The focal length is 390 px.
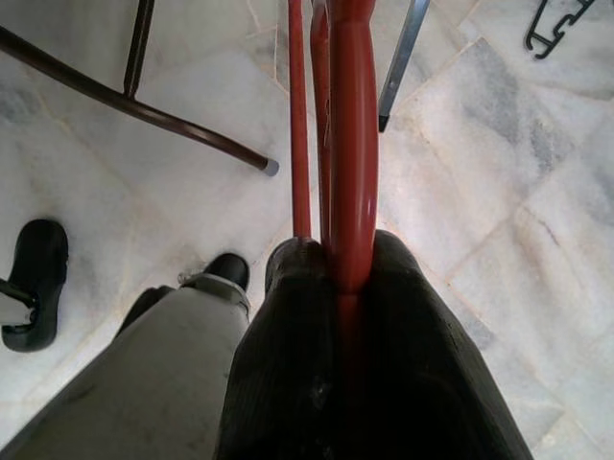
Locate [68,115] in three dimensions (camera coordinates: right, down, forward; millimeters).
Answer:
(-373, -176, 602)

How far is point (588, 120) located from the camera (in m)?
0.717

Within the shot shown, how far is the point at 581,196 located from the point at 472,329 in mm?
322

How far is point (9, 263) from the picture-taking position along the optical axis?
588 mm

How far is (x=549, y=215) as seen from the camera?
70.1 centimetres

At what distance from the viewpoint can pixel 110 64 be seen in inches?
24.10

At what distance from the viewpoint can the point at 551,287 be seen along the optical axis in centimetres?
69.6

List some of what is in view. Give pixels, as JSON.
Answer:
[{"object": "red hanger", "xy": [352, 115]}]

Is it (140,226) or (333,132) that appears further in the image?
(140,226)

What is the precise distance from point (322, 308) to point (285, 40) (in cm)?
67.5

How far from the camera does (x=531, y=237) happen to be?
2.280ft

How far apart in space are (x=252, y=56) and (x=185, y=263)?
1.174 ft

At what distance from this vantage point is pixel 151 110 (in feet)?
1.624

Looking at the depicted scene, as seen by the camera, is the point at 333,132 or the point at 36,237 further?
the point at 36,237

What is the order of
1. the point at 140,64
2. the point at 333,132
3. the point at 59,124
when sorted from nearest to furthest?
the point at 333,132, the point at 140,64, the point at 59,124

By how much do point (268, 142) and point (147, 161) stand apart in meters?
0.194

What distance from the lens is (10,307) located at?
0.534 metres

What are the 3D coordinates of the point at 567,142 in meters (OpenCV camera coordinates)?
(0.479, -0.158, 0.710)
